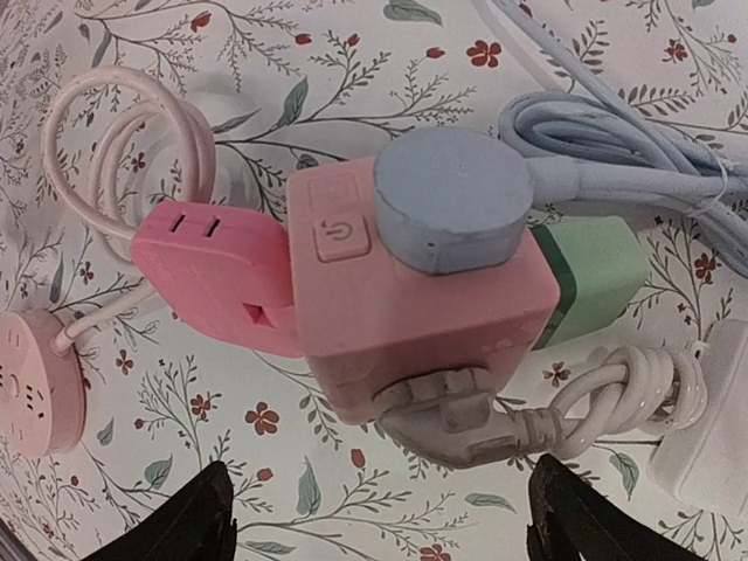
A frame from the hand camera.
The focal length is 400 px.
To aim the arm at the white power strip, jog it 15.4 cm right and 4.8 cm down.
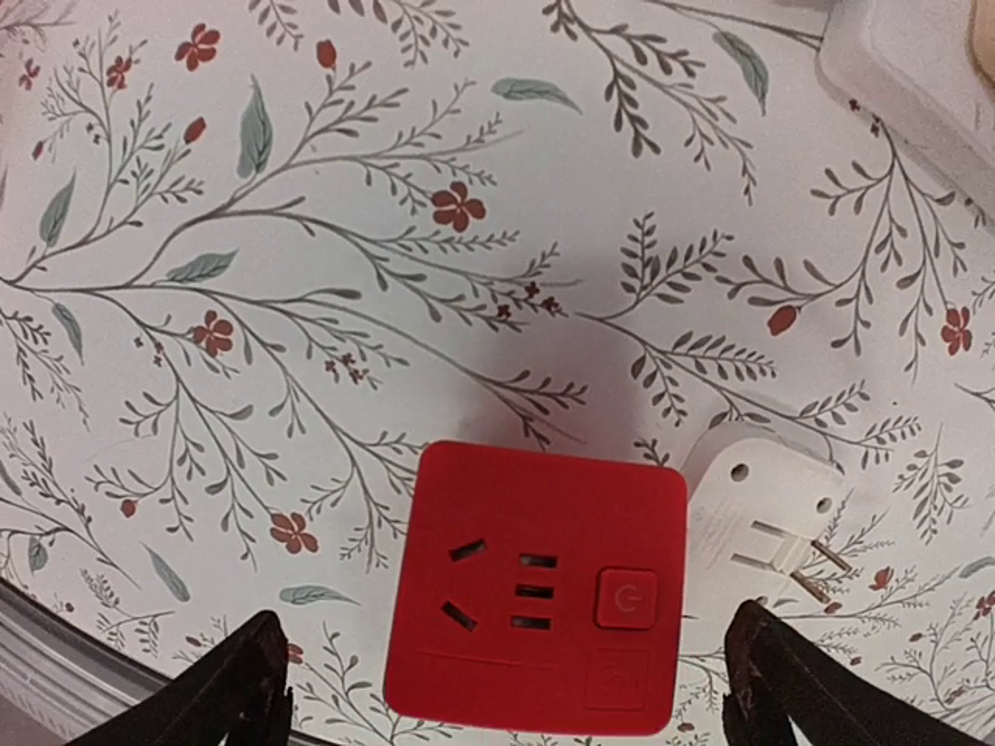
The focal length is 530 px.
To aim the arm at the red cube socket, jog it 0.6 cm right and 0.3 cm up.
